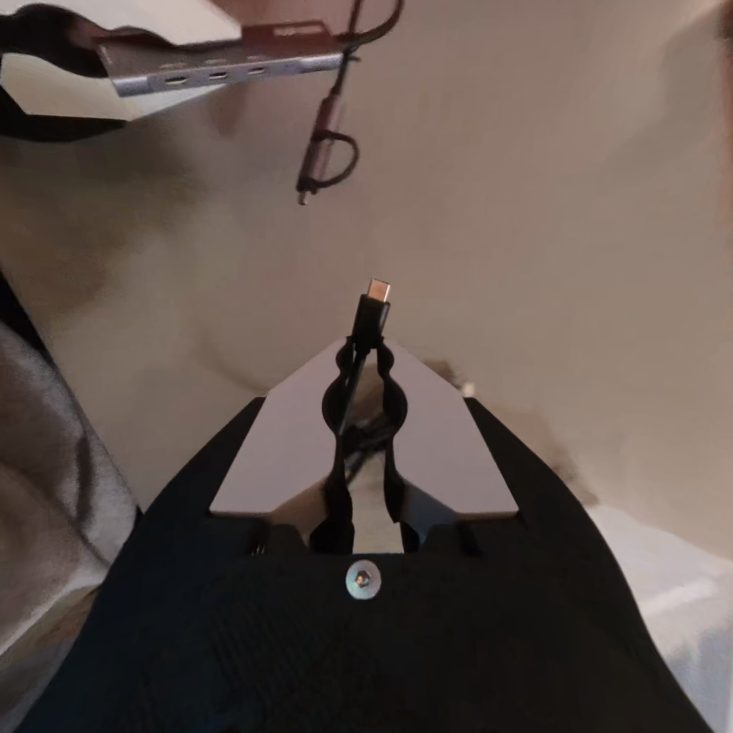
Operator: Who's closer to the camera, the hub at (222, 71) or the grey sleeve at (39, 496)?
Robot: hub
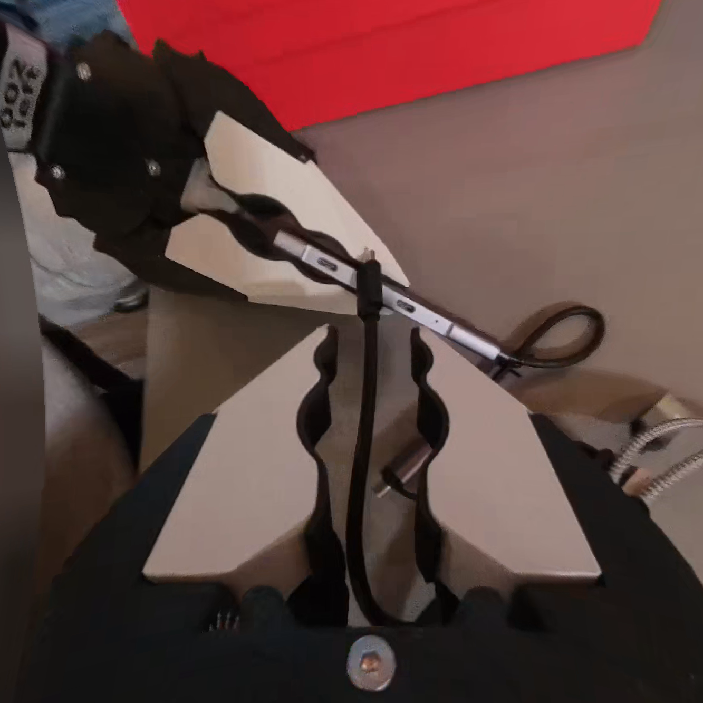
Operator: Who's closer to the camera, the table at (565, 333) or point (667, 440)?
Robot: point (667, 440)
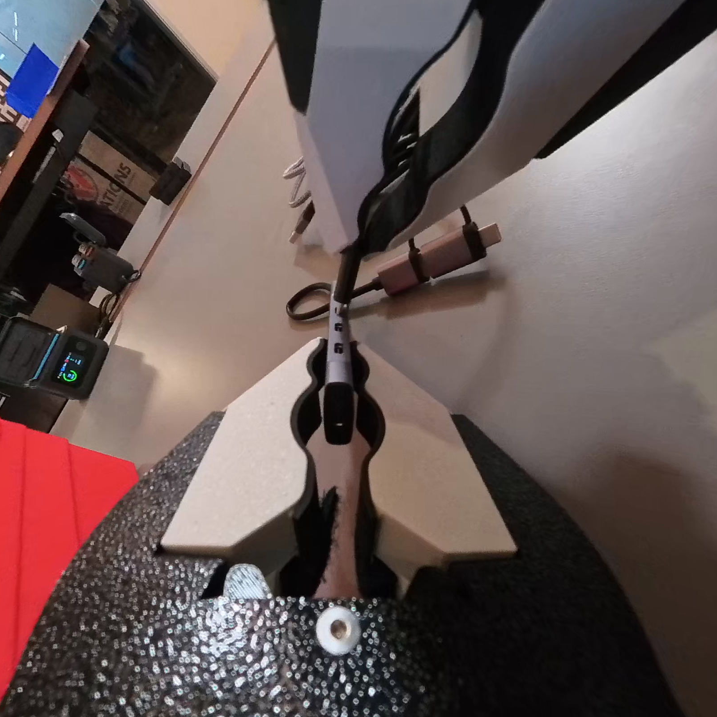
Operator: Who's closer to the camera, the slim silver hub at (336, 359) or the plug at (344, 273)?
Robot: slim silver hub
